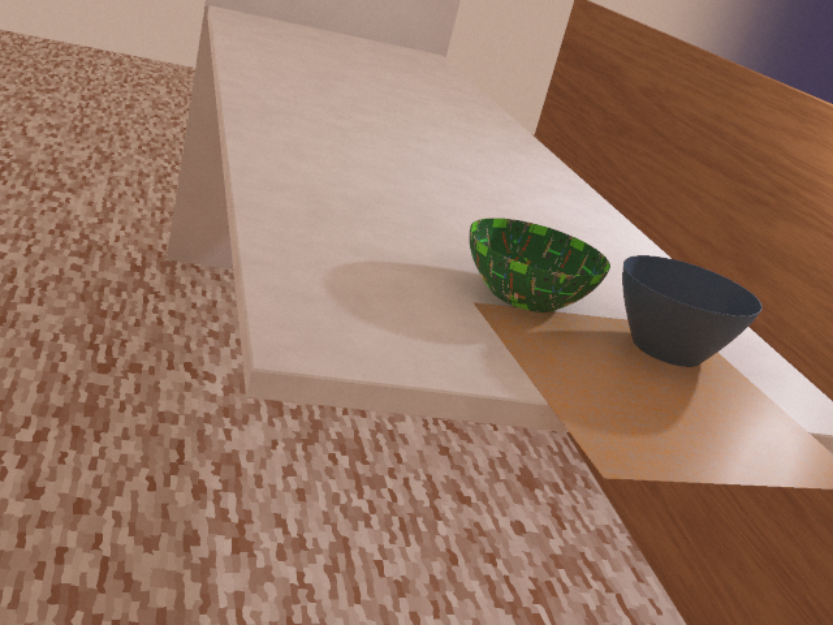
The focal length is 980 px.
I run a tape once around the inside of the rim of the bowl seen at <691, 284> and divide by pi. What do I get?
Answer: ~15.2 cm.
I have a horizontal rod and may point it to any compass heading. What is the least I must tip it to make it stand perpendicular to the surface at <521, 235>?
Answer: ~20 deg.
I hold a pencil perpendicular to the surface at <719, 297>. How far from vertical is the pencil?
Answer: ~69 deg.
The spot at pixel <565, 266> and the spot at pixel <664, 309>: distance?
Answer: ~19.2 cm.
